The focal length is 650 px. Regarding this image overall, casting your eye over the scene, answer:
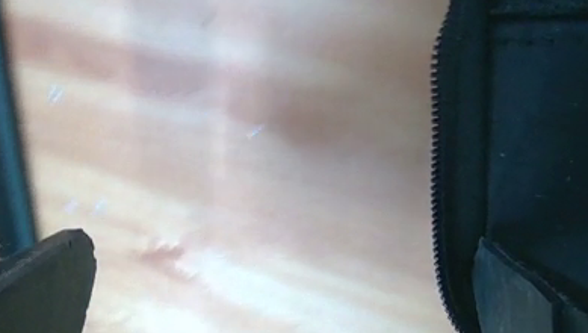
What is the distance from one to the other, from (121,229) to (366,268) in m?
0.084

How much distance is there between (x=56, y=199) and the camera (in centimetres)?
21.8

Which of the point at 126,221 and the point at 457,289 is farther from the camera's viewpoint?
the point at 126,221

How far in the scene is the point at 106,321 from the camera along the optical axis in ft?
0.773

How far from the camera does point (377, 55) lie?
0.146 m

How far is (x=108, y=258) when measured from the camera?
0.220m

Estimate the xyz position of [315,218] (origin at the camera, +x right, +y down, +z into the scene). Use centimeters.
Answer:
(0.6, 1.4, 17.4)

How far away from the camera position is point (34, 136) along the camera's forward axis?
0.210 metres

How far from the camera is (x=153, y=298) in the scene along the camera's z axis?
0.716ft

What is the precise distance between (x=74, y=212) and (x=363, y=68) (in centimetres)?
11.8

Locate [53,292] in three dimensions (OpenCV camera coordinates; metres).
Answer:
(-0.047, 0.025, 0.128)

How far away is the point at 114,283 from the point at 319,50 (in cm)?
12.0

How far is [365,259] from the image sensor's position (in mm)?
172

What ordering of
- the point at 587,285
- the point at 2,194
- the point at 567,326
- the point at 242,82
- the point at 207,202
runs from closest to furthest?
the point at 567,326, the point at 587,285, the point at 242,82, the point at 207,202, the point at 2,194

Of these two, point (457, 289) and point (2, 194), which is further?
point (2, 194)

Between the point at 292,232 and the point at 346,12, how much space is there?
0.064 m

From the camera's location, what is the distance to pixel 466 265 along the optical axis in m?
0.152

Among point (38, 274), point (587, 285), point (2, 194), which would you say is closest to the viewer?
point (38, 274)

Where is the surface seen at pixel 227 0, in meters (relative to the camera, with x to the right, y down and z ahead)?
(-0.016, -0.040, 0.157)

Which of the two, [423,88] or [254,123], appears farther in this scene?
[254,123]

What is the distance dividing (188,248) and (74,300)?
63mm

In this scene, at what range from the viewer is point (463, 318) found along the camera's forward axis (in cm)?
16.4
